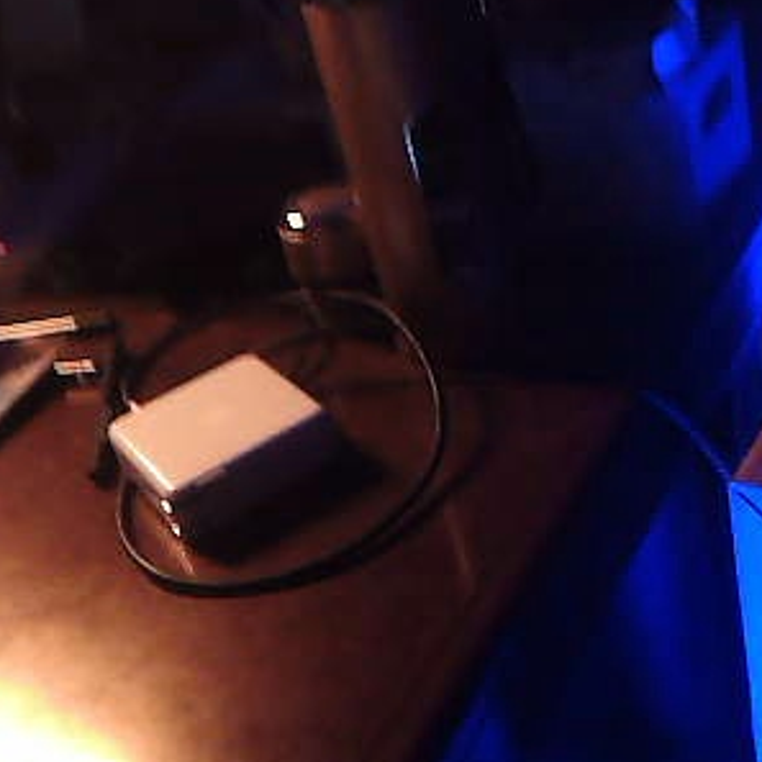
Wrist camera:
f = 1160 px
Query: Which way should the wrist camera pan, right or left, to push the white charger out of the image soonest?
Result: right
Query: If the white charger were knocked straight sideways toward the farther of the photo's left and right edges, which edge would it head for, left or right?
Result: right
